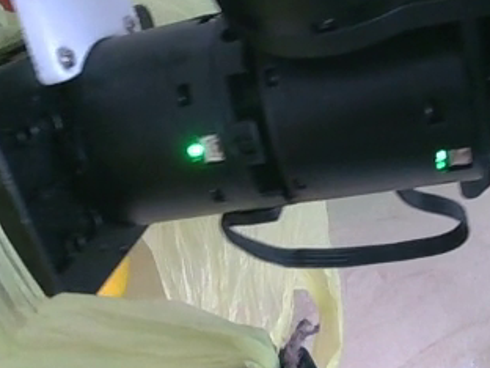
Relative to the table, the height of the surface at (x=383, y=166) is 22cm.
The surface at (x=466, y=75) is 25cm above the table.
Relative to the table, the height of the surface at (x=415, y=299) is 0cm.
